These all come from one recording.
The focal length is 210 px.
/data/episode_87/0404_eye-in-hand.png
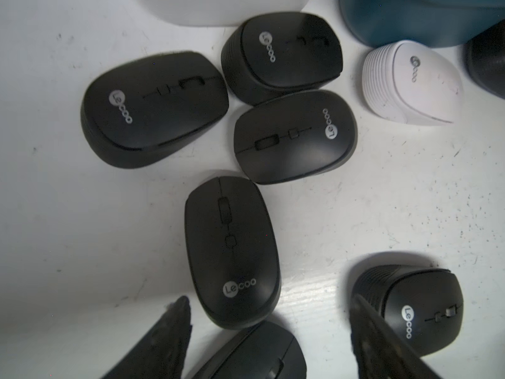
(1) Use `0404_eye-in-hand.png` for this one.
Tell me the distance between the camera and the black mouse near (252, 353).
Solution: 5.8 inches.
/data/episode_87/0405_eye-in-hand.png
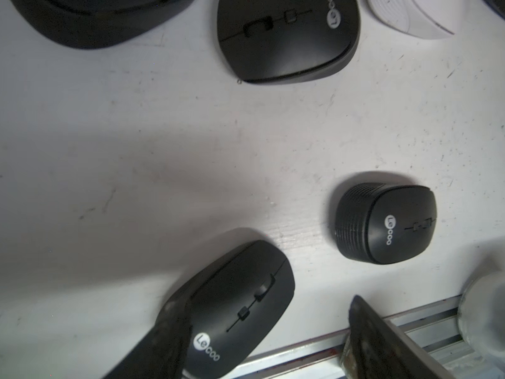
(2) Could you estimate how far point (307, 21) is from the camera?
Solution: 4.8 inches.
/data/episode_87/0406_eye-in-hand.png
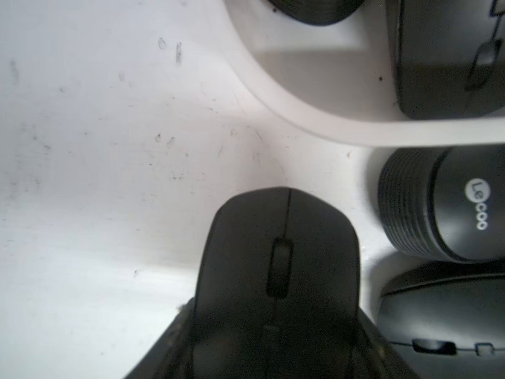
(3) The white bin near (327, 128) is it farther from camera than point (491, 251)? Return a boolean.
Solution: False
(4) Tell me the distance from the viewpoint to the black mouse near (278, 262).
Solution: 2.7 inches.
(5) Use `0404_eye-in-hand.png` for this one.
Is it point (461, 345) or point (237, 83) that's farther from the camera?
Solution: Point (461, 345).
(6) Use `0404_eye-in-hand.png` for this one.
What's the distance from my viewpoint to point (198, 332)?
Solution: 6.3 inches.
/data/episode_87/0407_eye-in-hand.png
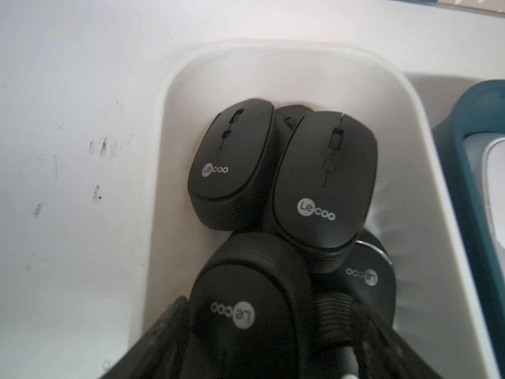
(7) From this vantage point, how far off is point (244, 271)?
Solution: 3.5 inches.
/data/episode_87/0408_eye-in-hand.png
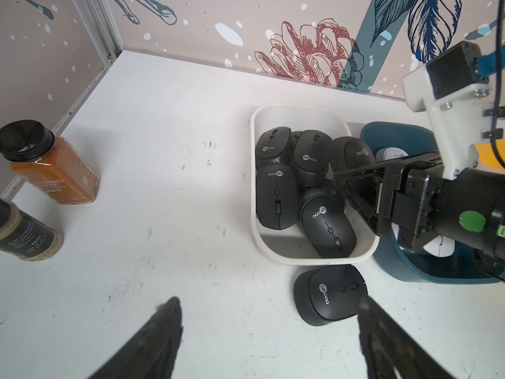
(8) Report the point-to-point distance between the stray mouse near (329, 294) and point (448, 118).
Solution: 8.0 inches.
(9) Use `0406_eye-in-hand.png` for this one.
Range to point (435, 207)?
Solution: 3.3 inches.
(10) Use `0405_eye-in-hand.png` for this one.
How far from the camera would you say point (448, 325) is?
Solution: 8.2 inches.
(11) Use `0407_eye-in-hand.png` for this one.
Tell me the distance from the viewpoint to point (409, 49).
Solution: 8.9 inches.
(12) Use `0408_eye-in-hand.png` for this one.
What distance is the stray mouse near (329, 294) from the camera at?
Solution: 9.8 inches.
